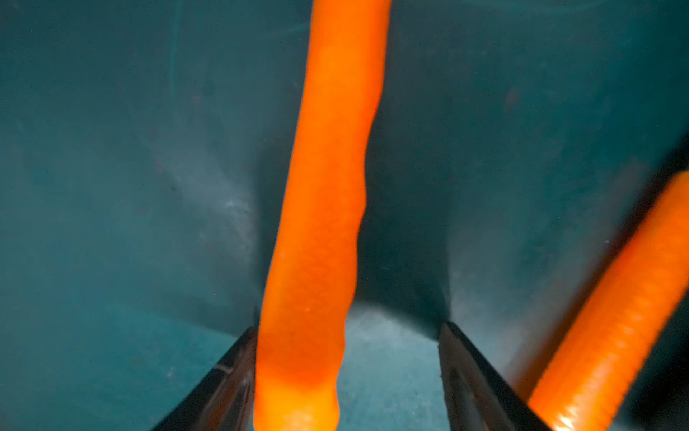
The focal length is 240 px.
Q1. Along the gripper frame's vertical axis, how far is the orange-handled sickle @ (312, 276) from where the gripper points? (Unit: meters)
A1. up 0.045 m

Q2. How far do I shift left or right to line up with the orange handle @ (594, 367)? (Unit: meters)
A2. right 0.089 m

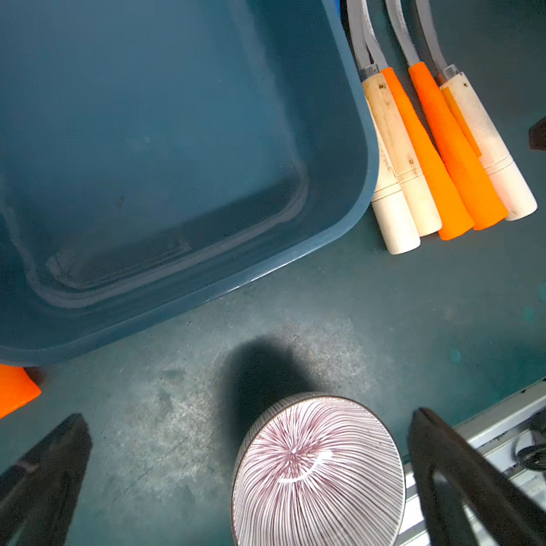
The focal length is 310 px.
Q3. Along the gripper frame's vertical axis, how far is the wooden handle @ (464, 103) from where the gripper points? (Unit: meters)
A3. up 0.087 m

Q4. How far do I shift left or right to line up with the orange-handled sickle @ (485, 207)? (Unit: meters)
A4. right 0.207 m

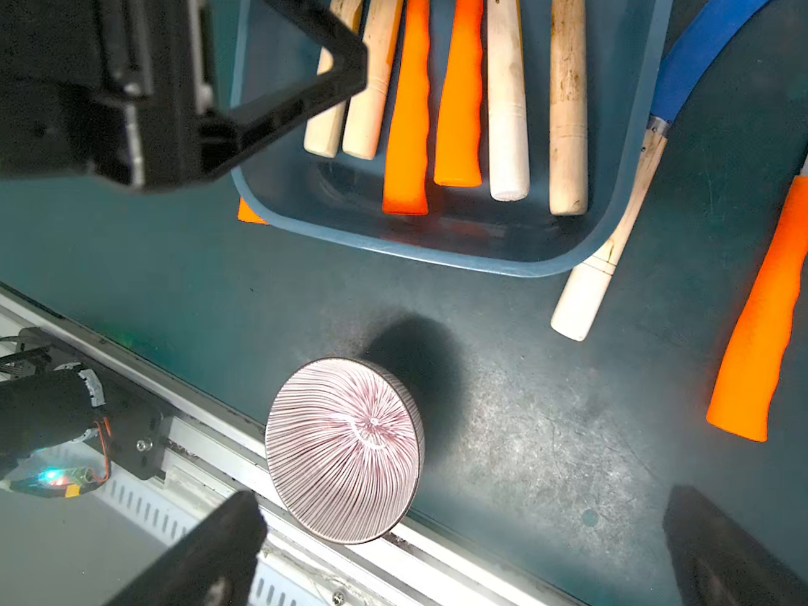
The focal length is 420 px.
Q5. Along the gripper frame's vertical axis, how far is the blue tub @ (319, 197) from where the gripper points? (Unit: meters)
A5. up 0.001 m

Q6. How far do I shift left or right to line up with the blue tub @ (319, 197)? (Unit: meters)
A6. left 0.100 m

